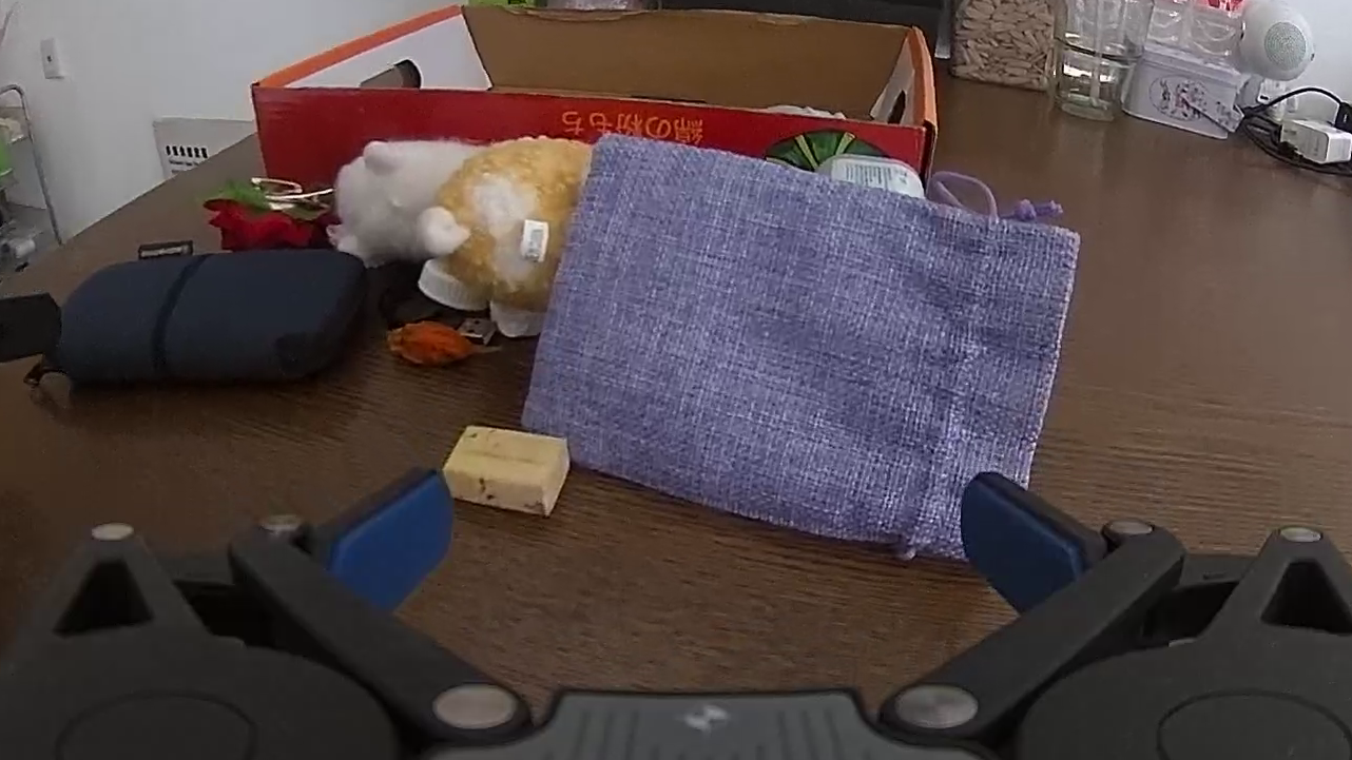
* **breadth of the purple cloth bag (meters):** 0.09
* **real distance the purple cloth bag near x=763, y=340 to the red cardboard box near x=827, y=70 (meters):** 0.35
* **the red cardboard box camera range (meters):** 0.51
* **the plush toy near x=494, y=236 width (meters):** 0.04
